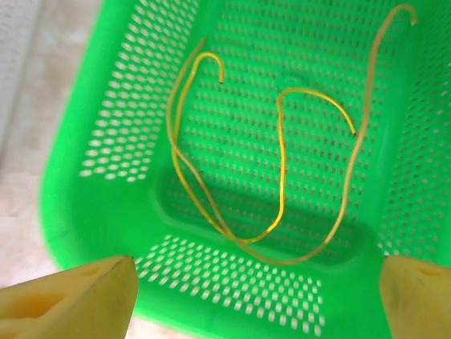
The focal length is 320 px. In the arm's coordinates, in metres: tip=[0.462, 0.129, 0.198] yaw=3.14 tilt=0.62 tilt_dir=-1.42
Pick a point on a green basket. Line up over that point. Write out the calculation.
Green basket: at (287, 22)
Where the gripper would land: (280, 226)
Offset right in the picture ≈ 0.011 m
Offset up in the picture ≈ 0.189 m
Picture right, in the arm's axes = (cos(yaw), sin(yaw)) = (cos(3.14), sin(3.14)) = (-1.000, 0.002)
Picture up, in the arm's axes = (-sin(yaw), cos(yaw)) = (-0.002, -1.000)
Move = offset right · picture right + offset up · picture up = 0.011 · (-1.000, 0.002) + 0.189 · (-0.002, -1.000) = (-0.011, -0.189) m
New position = tip + move = (0.462, 0.129) + (-0.011, -0.189) = (0.451, -0.060) m
Length of the move = √((-0.011)² + (-0.189)²) = 0.189 m
Already lined up (within 0.02 m)? 0.189 ≥ 0.02, so no
